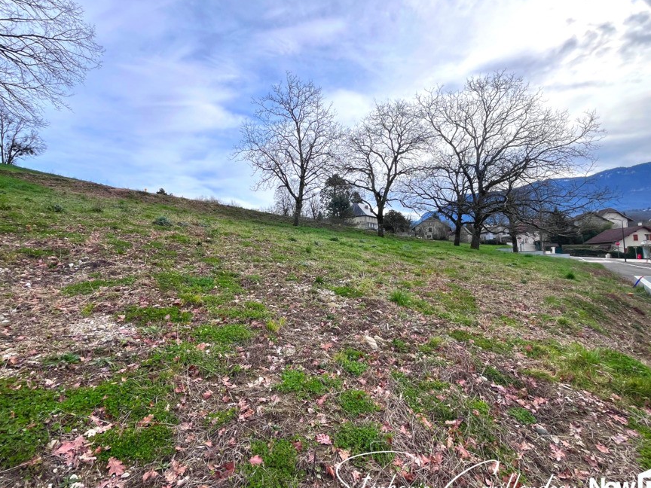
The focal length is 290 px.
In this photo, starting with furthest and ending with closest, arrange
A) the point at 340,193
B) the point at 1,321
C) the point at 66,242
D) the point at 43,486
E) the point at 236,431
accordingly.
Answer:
1. the point at 340,193
2. the point at 66,242
3. the point at 1,321
4. the point at 236,431
5. the point at 43,486

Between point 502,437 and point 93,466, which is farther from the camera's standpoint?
point 502,437

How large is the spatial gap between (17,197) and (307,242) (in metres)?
10.2

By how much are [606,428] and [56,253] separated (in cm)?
884

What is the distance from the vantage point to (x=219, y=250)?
8.16 meters

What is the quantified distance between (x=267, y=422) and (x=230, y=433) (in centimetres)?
33

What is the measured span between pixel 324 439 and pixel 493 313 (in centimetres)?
505

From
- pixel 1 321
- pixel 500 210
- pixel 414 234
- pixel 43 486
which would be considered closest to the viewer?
pixel 43 486

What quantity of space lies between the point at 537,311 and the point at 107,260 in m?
9.40

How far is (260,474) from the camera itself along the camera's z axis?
2206 mm

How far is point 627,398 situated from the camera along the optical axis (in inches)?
141

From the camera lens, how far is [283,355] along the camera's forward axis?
376 centimetres

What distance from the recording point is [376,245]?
15771 mm

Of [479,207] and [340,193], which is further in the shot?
[340,193]

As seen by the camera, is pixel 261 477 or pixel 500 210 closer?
pixel 261 477

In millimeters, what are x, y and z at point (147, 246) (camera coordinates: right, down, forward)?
(-4566, 53, 7232)

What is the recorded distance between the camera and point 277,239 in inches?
458

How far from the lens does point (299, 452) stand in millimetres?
2413

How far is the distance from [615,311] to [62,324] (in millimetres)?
12105

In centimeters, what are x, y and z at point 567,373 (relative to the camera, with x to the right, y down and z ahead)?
(311, 166, 391)

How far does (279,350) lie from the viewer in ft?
12.6

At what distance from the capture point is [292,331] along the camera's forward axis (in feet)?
14.3

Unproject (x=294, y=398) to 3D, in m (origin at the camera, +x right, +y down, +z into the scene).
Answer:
(-0.32, 1.59, 3.03)
